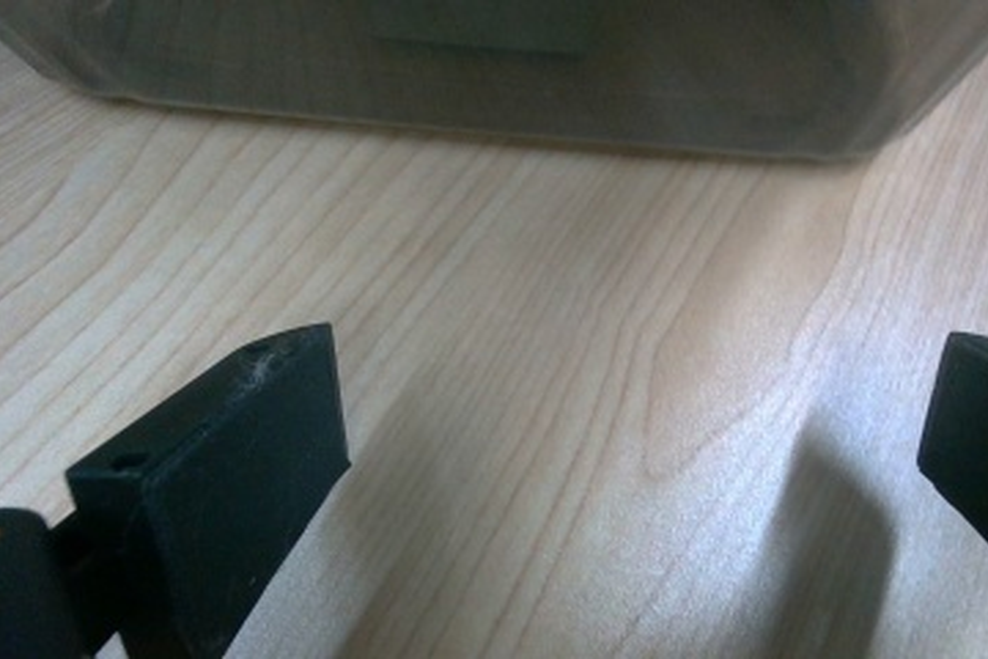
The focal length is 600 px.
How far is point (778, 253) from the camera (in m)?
0.123
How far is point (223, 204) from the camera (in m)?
0.121
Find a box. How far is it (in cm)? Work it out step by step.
Location: (544, 67)
Endpoints: (59, 81), (959, 81)
Size in pixels = 959 - 59 = 900 px
Real size ~ 18.2 cm
Distance from the camera = focal length * real size / size in pixels = 600 * 18.2 / 900 = 12.1 cm
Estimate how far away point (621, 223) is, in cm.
12.5
